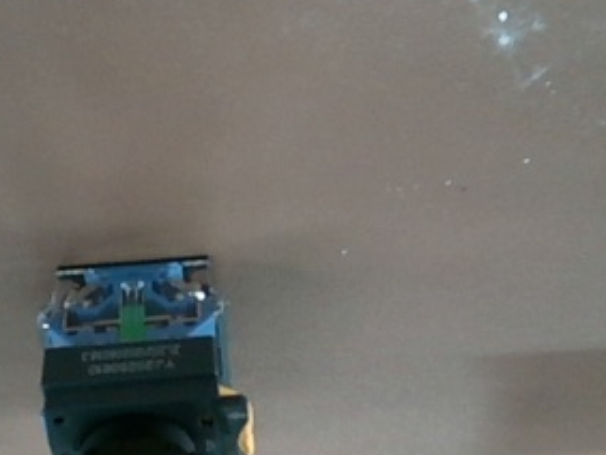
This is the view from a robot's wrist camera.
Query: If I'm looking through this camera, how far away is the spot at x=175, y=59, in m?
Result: roughly 0.148 m
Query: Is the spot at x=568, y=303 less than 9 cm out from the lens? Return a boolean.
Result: false
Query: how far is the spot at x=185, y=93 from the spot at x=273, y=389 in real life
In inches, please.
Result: roughly 3.2 in
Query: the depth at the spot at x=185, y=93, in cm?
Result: roughly 15.2 cm
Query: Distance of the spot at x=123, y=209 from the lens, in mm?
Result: roughly 165 mm
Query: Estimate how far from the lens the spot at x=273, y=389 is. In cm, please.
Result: roughly 20.1 cm
